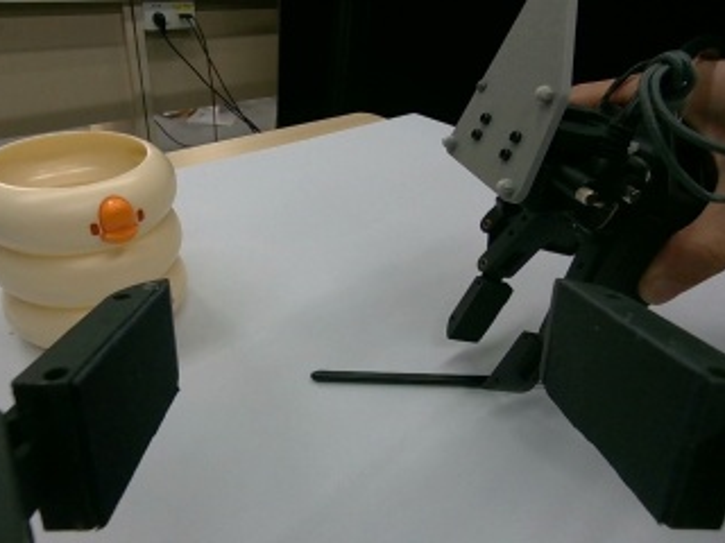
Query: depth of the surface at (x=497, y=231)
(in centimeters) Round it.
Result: About 27 cm.
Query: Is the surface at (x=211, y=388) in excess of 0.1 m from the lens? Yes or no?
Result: Yes.
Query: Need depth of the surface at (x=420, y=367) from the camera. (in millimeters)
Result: About 285 mm.
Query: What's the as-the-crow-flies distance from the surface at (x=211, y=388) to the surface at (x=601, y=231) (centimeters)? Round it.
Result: About 20 cm.
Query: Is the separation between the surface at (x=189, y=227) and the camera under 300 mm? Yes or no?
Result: No.
